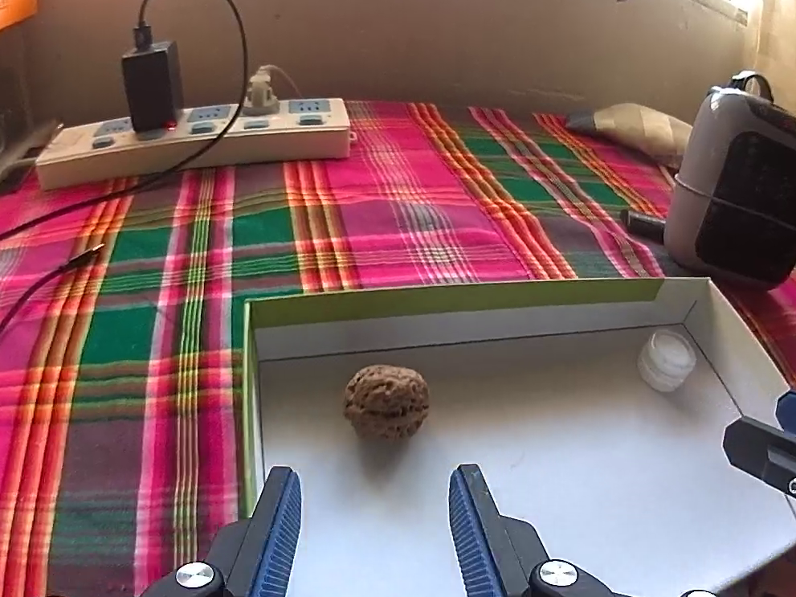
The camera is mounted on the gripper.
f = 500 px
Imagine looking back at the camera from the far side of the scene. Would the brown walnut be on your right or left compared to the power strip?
Left.

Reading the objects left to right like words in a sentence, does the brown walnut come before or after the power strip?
After.

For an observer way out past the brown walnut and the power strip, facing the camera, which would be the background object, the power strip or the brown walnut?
The brown walnut.

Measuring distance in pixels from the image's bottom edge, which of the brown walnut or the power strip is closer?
The brown walnut.

